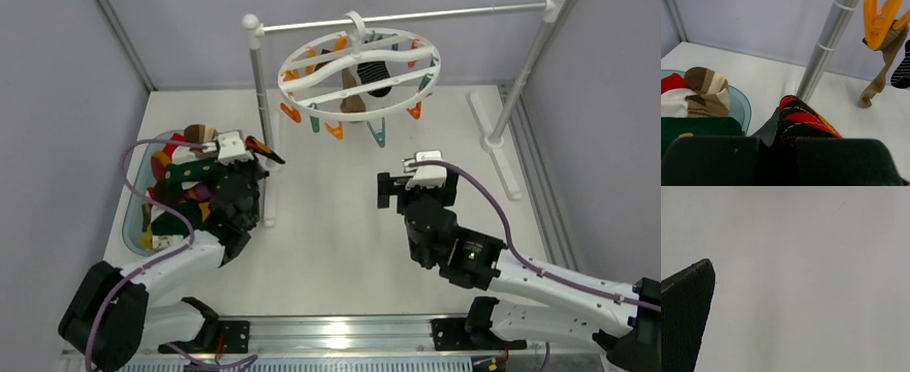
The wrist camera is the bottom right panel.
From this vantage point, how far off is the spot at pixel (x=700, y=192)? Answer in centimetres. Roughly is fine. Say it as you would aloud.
Forty-nine centimetres
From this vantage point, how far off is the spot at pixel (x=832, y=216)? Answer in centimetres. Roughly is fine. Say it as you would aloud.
Forty-seven centimetres
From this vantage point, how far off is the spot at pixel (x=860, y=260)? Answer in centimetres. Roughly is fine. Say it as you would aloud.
Forty-four centimetres
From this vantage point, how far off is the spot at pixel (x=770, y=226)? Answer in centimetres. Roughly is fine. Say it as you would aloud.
Forty-seven centimetres
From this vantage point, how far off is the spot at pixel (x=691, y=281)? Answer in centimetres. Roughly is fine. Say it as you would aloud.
Thirteen centimetres
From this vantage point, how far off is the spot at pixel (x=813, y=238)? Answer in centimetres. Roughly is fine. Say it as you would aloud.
Forty-six centimetres
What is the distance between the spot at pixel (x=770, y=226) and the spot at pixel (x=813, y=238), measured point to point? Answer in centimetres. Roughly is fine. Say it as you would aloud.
Six centimetres
